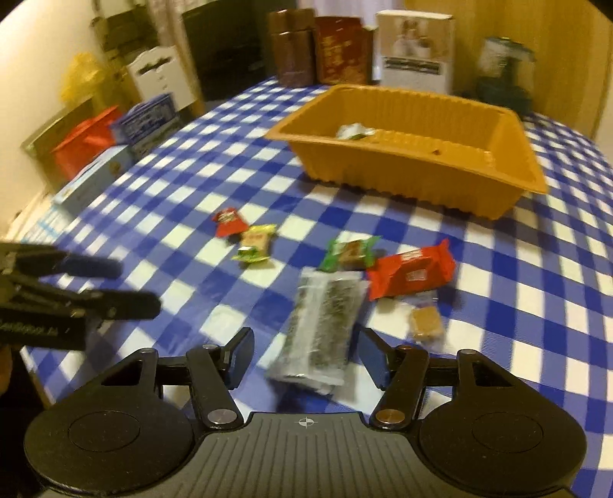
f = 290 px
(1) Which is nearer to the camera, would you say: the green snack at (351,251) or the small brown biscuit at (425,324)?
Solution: The small brown biscuit.
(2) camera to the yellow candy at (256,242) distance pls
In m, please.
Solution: Around 0.245m.
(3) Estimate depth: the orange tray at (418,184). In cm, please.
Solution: Around 25.1cm.
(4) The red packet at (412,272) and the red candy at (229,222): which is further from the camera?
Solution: The red candy.
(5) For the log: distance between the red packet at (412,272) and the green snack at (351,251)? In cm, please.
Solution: Around 5.4cm.
